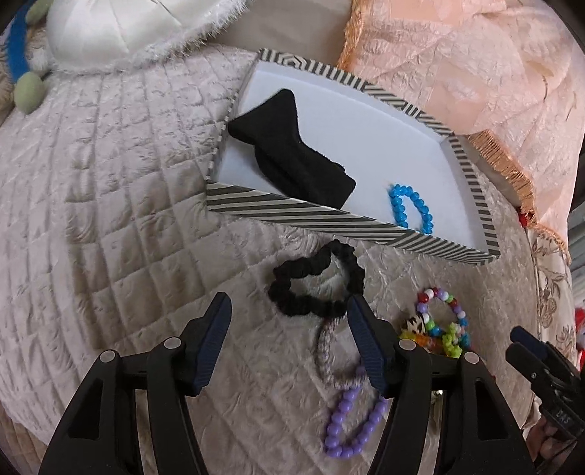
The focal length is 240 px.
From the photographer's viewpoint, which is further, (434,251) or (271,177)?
(434,251)

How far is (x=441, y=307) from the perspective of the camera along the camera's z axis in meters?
0.191

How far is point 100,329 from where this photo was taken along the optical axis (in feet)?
0.328

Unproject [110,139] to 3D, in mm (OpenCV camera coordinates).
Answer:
(-167, -92, 154)

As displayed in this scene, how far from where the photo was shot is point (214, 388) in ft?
0.364

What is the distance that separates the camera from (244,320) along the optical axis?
0.446 ft

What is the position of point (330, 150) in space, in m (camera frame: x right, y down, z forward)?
(0.036, -0.084, 0.216)

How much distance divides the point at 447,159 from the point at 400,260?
244 mm

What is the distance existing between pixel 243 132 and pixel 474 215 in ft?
1.010

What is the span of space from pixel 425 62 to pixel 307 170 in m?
0.335

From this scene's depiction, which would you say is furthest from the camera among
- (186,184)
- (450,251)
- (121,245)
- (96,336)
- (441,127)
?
(441,127)

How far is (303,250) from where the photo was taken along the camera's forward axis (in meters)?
0.169

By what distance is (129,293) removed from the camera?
0.118 metres

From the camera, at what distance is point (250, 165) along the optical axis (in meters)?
0.179

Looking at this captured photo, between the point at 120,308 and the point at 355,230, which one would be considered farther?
the point at 355,230

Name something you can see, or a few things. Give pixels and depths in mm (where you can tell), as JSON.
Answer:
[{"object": "quilt", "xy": [120, 230], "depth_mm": 131}, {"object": "grey-lilac cord bracelet", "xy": [325, 348]}]

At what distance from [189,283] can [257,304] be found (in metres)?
0.045

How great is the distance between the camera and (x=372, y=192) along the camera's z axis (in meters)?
0.210
